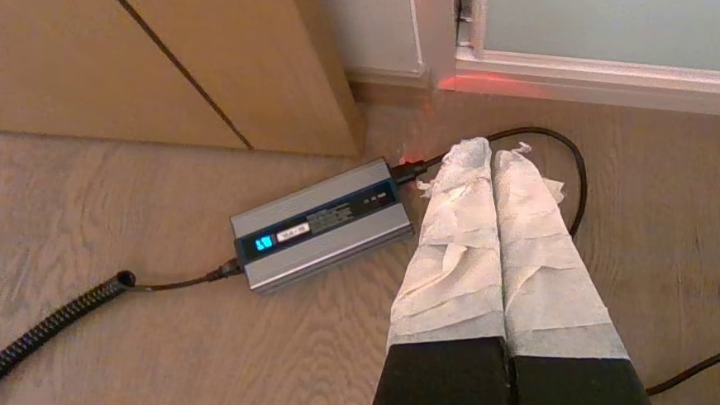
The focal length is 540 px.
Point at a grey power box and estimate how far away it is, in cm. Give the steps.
Location: (314, 228)
Opposite edges: (238, 260), (399, 196)
Size in pixels = √((399 - 238)² + (260 - 196)²) = 173 px
Real size ≈ 22.2 cm
Depth = focal length × real size / size in pixels = 540 × 22.2 / 173 = 69.3 cm
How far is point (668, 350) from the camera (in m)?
0.69
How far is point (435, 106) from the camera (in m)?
0.82
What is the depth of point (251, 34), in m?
0.51
